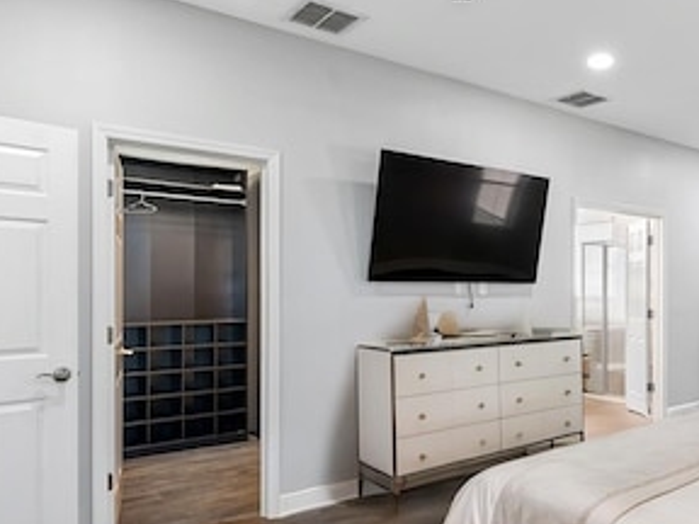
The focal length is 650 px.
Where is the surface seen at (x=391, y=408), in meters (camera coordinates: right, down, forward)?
(0.28, 0.88, 3.86)

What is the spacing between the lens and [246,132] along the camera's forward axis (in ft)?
13.1

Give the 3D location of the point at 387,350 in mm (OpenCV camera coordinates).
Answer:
(254, 539, 3926)

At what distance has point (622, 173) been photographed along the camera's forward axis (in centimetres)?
563

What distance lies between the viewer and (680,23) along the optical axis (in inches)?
135

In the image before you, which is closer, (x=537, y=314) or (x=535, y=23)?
(x=535, y=23)

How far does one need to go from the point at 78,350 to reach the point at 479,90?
10.3ft

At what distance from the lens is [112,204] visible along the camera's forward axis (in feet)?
12.1

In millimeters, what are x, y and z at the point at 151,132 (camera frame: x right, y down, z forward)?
(-949, -653, 3741)

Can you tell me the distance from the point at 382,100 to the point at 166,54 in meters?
1.31

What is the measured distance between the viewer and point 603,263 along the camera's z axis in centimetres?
761

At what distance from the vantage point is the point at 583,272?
7.92m

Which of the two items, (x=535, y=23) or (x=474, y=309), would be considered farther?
(x=474, y=309)

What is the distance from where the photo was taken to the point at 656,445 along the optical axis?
262 centimetres

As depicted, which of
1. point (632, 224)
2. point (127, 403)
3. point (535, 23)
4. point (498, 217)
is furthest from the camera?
point (632, 224)

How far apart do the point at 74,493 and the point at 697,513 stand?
2799 mm

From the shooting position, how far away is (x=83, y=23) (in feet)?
12.0

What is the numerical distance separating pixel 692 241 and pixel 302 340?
437 cm

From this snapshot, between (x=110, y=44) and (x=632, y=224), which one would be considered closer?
(x=110, y=44)

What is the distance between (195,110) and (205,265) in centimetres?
254

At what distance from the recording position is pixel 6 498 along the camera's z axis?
3.21m

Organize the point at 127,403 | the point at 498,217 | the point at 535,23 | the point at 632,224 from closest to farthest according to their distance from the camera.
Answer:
the point at 535,23 < the point at 498,217 < the point at 127,403 < the point at 632,224

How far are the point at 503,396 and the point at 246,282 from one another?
2881 mm
